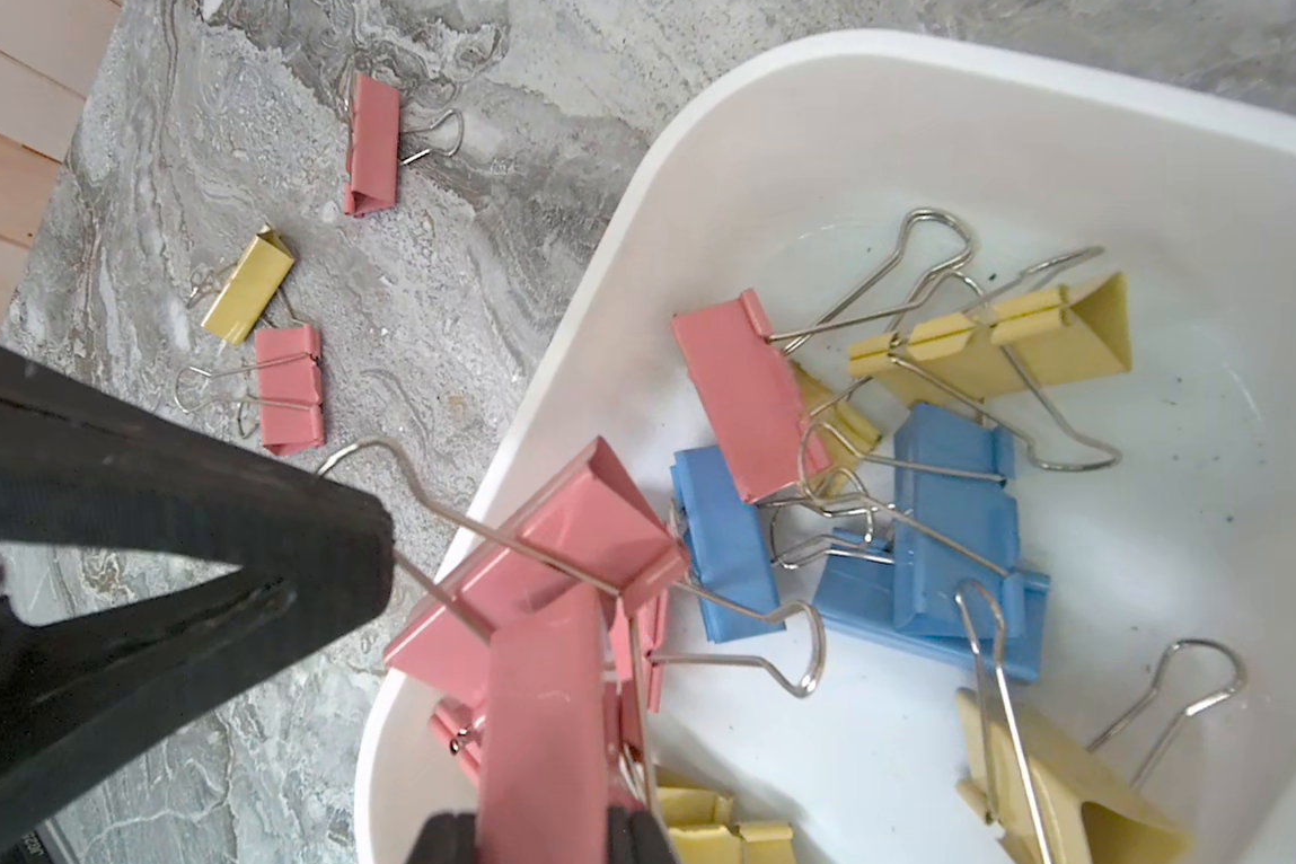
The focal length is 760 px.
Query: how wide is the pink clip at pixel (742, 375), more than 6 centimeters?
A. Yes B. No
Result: B.
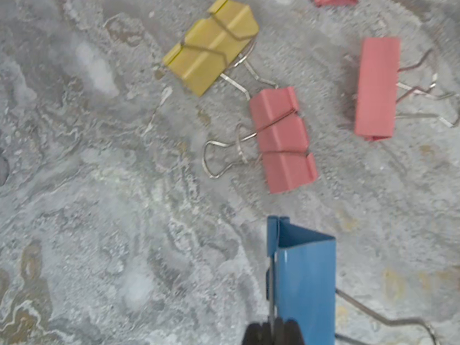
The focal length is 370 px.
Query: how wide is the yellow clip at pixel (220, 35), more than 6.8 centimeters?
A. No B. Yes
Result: A.
